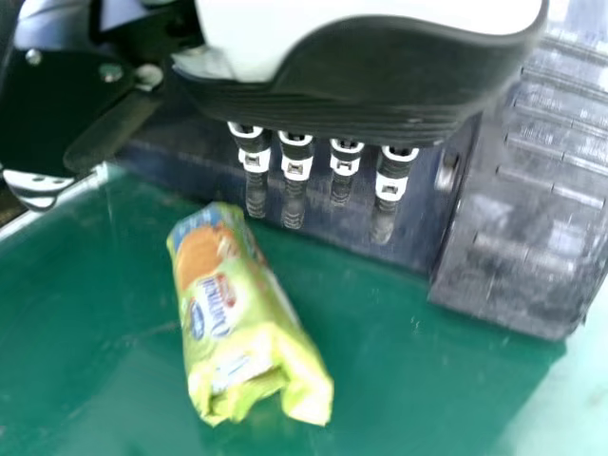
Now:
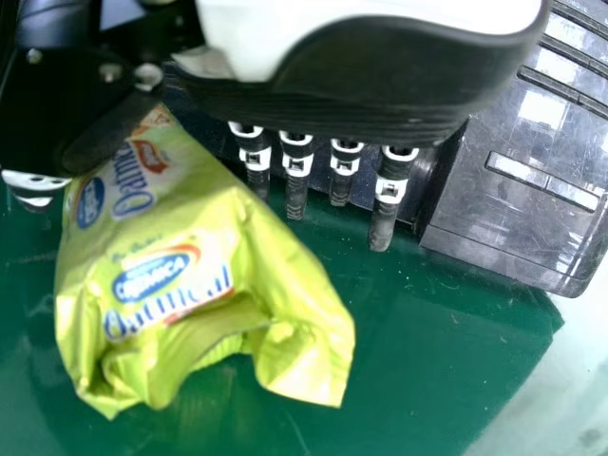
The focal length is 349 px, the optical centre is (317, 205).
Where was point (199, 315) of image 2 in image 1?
[255, 379]
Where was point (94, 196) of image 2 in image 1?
[198, 318]
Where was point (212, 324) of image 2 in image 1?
[261, 384]
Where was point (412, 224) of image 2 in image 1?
[427, 280]
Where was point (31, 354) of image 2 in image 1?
[166, 393]
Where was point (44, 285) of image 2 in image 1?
[167, 350]
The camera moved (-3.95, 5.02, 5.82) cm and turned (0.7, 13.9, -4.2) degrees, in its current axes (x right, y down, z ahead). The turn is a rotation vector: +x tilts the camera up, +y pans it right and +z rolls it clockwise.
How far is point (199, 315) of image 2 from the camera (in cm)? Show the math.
In image 1: (255, 379)
Lens distortion: too large to triangulate
Estimated depth: about 6.5 cm
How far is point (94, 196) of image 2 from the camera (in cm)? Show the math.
In image 1: (198, 318)
Lens distortion: too large to triangulate
Estimated depth: about 7.2 cm
